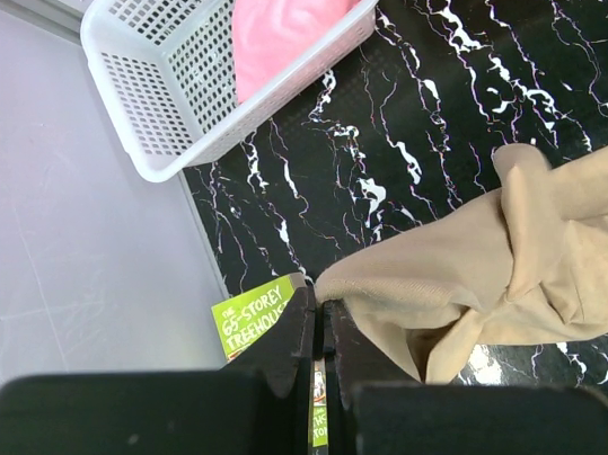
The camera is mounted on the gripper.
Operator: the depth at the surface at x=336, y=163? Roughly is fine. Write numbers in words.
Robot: fifty-three centimetres
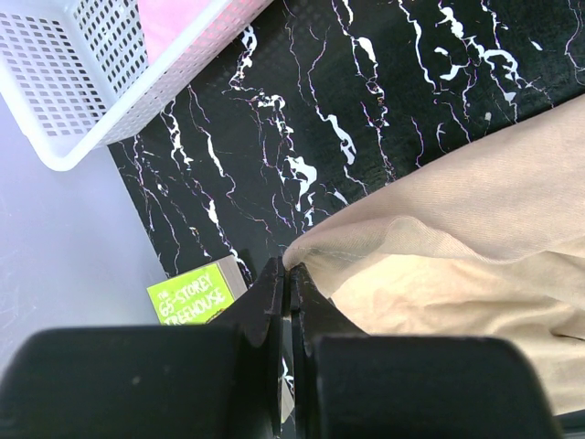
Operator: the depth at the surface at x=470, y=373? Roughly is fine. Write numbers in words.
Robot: three centimetres
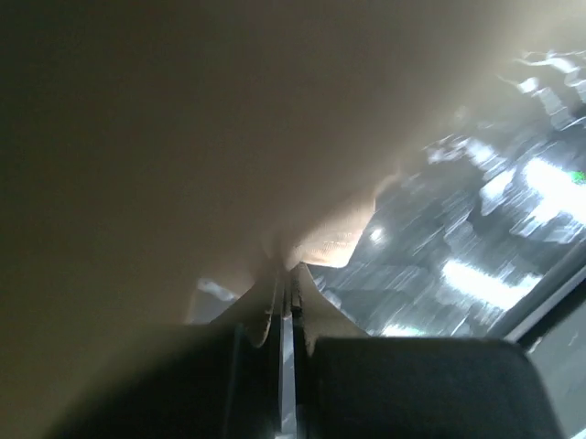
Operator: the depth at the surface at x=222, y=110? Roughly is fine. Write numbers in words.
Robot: eighteen centimetres
